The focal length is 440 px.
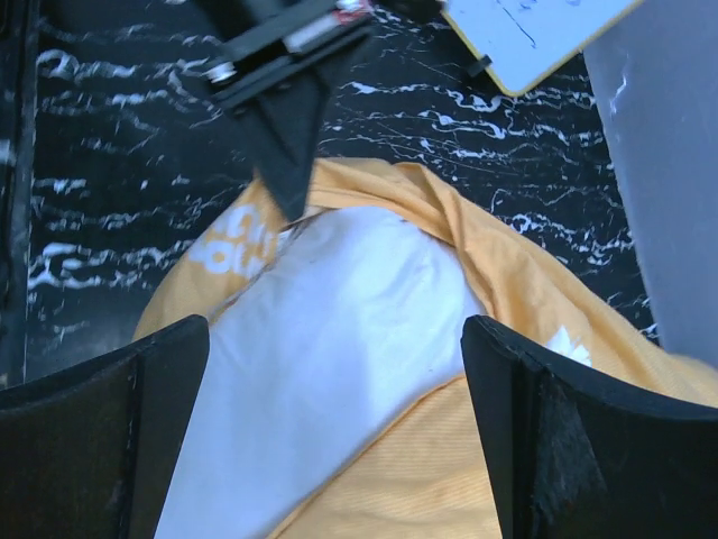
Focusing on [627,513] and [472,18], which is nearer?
[627,513]

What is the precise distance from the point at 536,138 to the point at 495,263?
0.372 m

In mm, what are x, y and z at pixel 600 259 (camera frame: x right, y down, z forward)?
(313, -18, 570)

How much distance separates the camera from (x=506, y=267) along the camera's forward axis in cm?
29.8

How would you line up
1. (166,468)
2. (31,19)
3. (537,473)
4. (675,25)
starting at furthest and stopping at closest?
(675,25) > (31,19) > (166,468) > (537,473)

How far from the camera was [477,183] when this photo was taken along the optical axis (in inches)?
21.50

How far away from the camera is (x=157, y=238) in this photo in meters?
0.429

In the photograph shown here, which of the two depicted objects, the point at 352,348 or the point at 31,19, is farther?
the point at 31,19

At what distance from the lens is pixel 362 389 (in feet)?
0.846

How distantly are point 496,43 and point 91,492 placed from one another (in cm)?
62.0

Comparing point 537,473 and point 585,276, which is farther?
point 585,276

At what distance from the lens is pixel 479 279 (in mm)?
297

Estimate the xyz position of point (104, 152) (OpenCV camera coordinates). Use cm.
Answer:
(-25.4, -12.1, 43.6)

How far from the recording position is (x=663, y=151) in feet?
1.862

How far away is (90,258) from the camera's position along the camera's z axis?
409mm

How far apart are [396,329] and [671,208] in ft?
1.600

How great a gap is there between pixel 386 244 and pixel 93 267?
29.3cm

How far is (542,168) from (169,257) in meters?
0.469

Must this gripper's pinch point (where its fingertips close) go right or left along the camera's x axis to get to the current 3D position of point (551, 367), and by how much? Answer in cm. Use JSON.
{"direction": "right", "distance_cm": 4.9}

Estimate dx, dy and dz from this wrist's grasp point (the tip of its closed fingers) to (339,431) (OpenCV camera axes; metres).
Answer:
(-0.004, 0.073, 0.102)

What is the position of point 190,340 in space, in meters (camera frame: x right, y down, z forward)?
(-0.050, 0.020, 0.130)

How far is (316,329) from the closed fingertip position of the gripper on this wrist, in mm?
119

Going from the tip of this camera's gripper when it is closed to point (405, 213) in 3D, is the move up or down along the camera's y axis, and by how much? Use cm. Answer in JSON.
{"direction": "up", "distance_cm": 5.7}

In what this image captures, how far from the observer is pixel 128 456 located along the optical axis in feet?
0.307

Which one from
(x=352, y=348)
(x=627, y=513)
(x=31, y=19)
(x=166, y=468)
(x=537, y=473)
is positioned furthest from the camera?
(x=31, y=19)

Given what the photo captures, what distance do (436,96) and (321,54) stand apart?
1.160 feet

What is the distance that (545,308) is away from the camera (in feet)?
0.941
